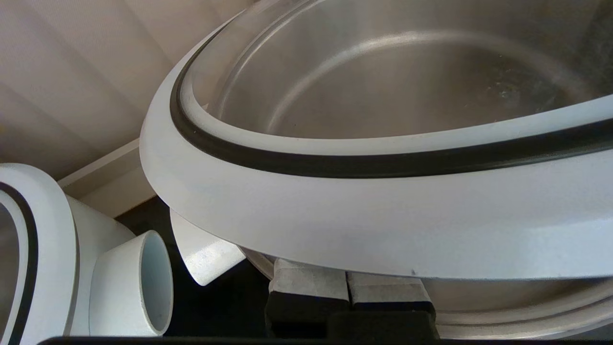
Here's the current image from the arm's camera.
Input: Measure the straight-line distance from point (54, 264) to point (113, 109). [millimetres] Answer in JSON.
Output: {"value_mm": 246}
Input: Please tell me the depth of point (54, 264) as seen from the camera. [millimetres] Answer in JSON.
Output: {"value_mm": 208}
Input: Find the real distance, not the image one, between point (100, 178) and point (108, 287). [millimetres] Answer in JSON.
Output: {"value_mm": 235}
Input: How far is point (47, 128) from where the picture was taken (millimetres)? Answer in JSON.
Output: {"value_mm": 375}
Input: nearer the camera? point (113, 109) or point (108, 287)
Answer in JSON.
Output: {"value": "point (108, 287)"}
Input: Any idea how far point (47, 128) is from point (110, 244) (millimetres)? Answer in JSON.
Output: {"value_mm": 216}
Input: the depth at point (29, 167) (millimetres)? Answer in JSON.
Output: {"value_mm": 275}
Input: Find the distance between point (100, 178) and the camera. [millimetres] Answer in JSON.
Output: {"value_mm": 401}
